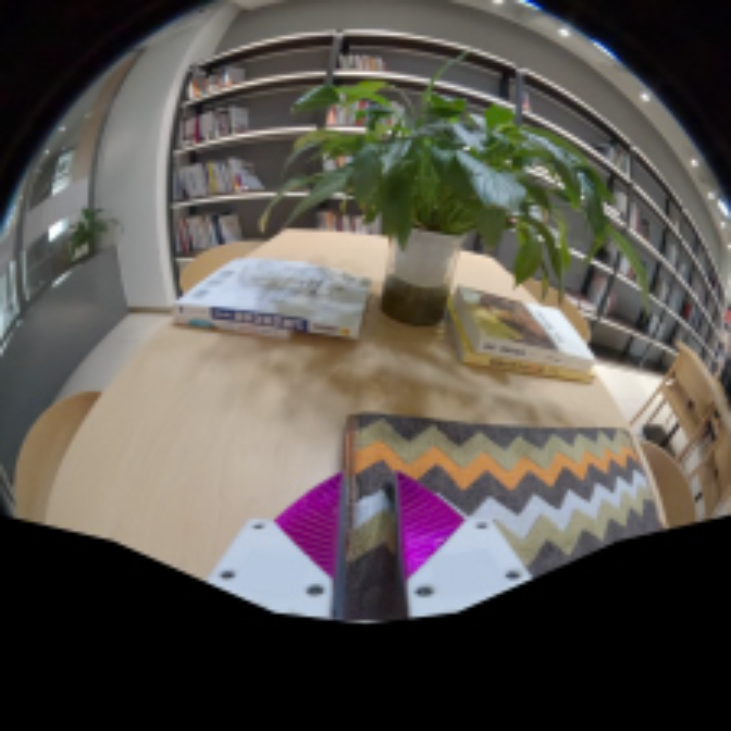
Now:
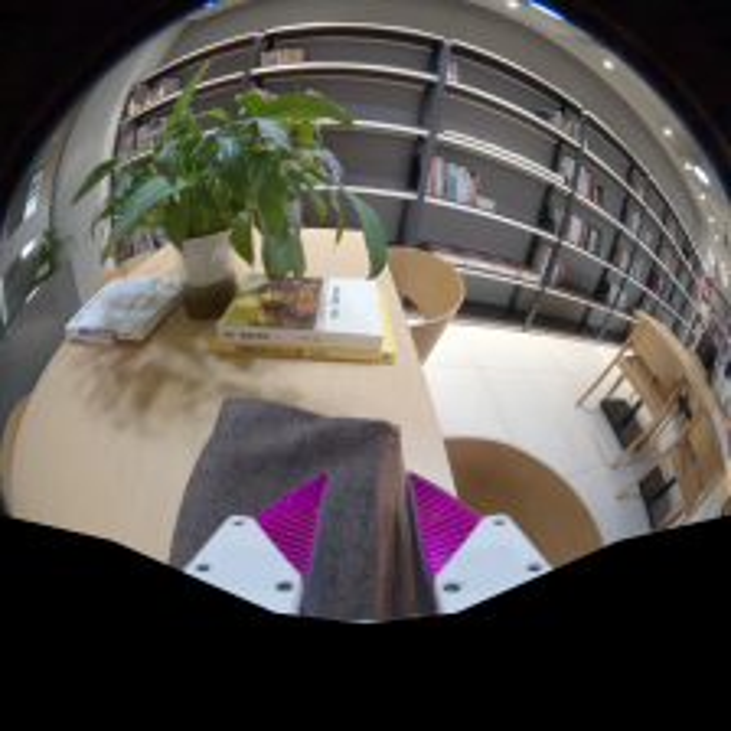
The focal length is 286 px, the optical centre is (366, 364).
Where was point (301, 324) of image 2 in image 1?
[546, 344]
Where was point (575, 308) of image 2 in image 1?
[621, 337]
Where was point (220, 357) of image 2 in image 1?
[472, 369]
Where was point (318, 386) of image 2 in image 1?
[566, 401]
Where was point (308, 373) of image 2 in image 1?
[554, 390]
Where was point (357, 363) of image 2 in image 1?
[576, 383]
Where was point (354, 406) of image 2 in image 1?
[593, 417]
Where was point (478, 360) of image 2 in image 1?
hidden
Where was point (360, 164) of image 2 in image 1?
hidden
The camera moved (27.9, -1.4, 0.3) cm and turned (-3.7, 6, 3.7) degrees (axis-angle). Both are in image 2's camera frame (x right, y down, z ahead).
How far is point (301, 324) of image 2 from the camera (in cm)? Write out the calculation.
Match in image 1: (546, 344)
Lens distortion: too large to triangulate
Depth by eye ~ 33.8 cm
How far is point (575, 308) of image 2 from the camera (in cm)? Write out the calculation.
Match in image 1: (621, 337)
Lens distortion: too large to triangulate
Depth by eye ~ 226.0 cm
